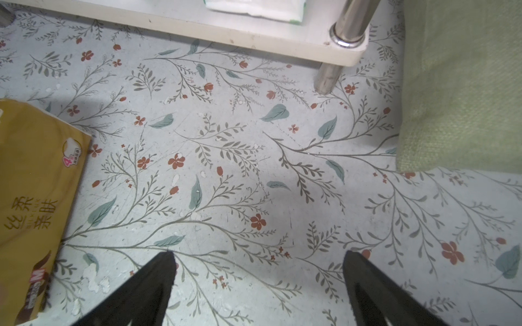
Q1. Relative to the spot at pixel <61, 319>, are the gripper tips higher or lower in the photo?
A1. The gripper tips are higher in the photo.

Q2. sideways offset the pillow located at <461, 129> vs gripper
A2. I'd say 12.6 centimetres to the right.

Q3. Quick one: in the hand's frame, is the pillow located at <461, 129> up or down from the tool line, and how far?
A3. The gripper should go 5.3 centimetres up.

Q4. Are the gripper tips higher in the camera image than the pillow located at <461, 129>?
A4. No.

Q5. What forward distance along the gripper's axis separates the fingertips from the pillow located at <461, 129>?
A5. Roughly 4.9 centimetres ahead of the tips.

